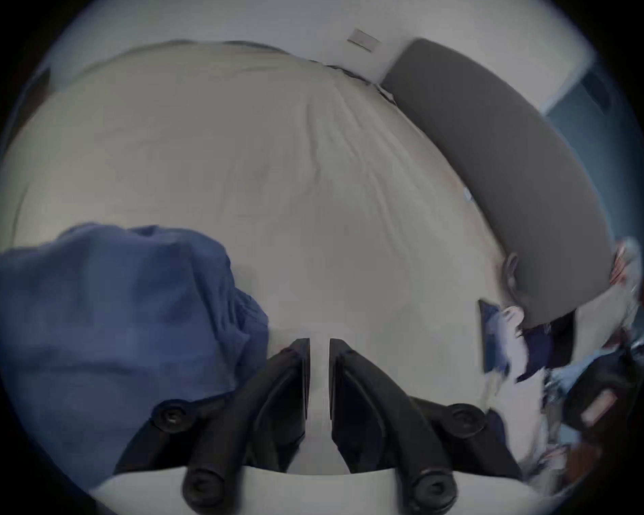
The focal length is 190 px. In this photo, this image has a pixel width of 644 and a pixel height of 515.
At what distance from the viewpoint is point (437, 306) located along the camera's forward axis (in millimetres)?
217

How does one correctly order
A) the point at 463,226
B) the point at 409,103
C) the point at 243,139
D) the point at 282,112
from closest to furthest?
the point at 243,139 → the point at 282,112 → the point at 463,226 → the point at 409,103

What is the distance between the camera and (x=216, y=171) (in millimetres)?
142

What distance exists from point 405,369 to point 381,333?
5.1 cm

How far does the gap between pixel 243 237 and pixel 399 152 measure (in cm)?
39.7

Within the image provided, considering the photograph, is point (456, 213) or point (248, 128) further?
point (456, 213)

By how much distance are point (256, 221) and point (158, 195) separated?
0.279ft

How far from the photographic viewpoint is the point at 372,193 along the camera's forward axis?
9.28 inches

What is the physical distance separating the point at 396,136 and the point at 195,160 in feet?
1.622

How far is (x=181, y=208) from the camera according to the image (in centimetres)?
11.6

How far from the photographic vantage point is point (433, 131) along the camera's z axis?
666 millimetres

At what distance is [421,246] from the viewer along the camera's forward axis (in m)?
0.246

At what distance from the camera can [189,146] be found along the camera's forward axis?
13.8 cm

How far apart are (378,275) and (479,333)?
0.283 m

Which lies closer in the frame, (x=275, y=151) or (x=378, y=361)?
(x=378, y=361)

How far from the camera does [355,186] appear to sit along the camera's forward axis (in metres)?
0.224

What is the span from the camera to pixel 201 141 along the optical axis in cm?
14.6

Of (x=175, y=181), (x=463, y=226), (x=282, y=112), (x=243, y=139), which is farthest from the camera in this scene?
(x=463, y=226)

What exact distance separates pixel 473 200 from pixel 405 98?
681 millimetres

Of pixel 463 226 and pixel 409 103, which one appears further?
pixel 409 103

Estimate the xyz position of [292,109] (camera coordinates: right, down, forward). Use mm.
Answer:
(-47, -238, 248)

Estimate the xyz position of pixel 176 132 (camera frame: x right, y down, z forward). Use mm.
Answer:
(-154, -132, 136)

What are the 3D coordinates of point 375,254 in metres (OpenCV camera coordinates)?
(0.054, -0.003, 0.190)
